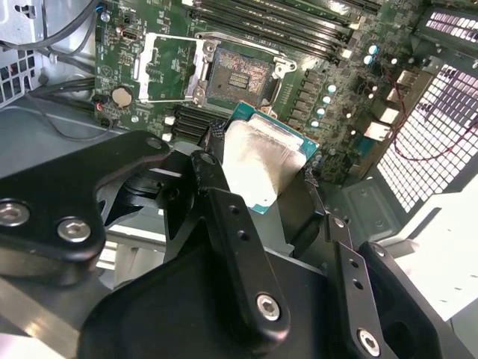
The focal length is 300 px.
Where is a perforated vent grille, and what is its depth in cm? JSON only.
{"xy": [458, 26], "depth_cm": 21.8}
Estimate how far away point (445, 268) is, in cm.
49.4
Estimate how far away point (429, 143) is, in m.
0.248
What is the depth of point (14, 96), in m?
0.282
